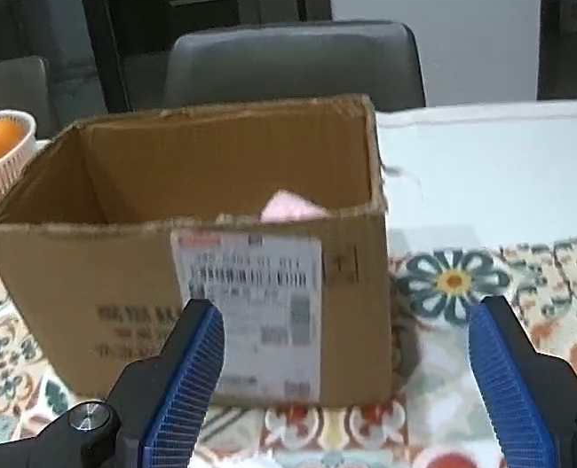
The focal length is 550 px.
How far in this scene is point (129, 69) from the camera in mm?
3154

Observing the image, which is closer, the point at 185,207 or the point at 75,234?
the point at 75,234

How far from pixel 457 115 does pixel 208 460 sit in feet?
1.722

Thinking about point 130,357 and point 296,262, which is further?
point 130,357

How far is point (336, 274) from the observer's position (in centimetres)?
26.9

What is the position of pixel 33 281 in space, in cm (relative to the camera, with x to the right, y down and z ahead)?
(-15.1, 3.1, 30.0)

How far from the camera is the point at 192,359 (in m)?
0.104

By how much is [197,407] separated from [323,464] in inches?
9.17

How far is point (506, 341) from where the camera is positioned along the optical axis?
100 millimetres

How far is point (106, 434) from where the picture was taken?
3.15 inches

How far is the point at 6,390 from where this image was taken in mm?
383

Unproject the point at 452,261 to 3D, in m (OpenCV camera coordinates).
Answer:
(0.135, 0.025, 0.442)

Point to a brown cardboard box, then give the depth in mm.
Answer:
[122, 282], 289 mm

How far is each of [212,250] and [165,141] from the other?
16.1cm

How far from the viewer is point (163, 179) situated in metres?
0.418

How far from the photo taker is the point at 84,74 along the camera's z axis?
1.746 m

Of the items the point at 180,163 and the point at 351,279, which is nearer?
the point at 351,279

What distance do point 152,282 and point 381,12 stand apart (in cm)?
130.3
